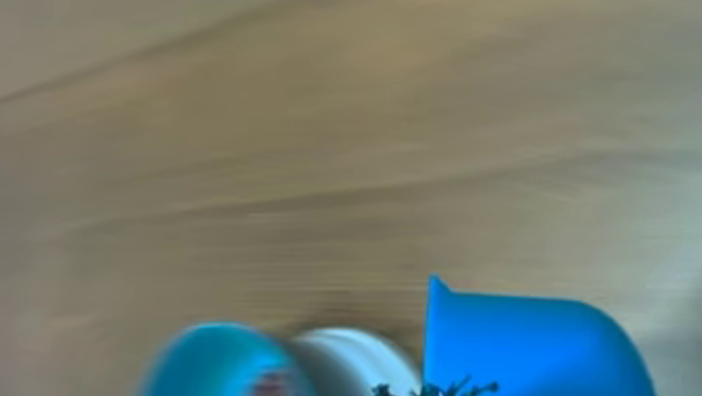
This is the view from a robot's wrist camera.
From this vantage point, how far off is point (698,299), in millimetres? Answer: 315 mm
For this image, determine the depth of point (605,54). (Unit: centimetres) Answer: 36.9 cm
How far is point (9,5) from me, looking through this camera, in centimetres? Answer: 64.5 cm
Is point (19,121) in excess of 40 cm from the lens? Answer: yes
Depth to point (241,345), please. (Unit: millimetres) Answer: 421 mm
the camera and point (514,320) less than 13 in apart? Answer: yes
